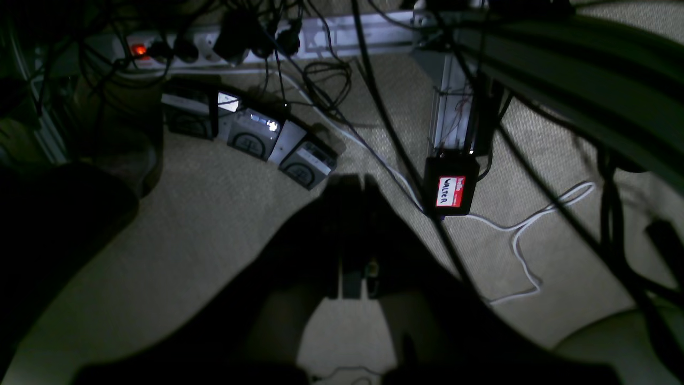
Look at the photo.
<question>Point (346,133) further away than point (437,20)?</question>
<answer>yes</answer>
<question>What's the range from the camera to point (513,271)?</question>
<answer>87.7 centimeters</answer>
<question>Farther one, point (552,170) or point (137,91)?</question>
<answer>point (552,170)</answer>
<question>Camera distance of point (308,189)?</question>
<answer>65.3 centimeters</answer>
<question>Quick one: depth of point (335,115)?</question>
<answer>60.0 centimeters</answer>
